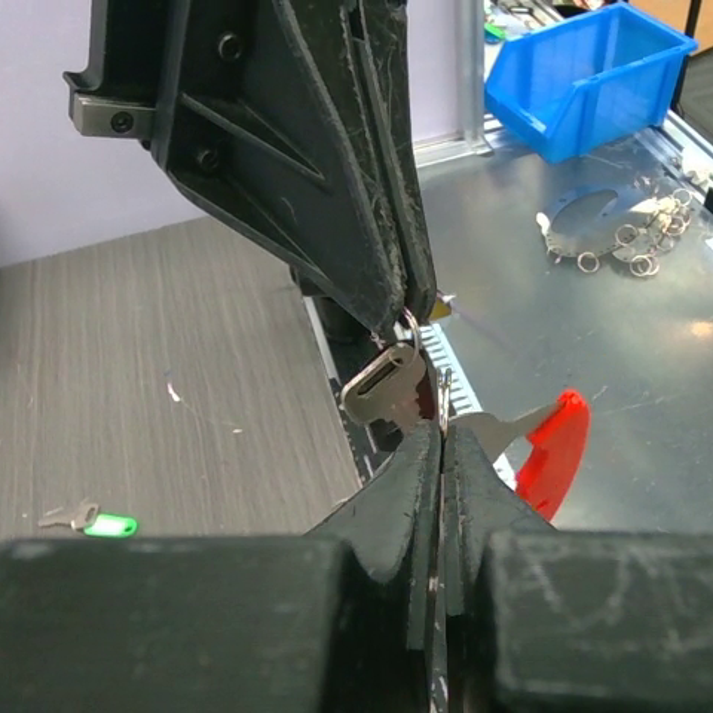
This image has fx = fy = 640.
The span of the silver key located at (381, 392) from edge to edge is 17 mm.
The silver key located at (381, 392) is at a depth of 166 mm.
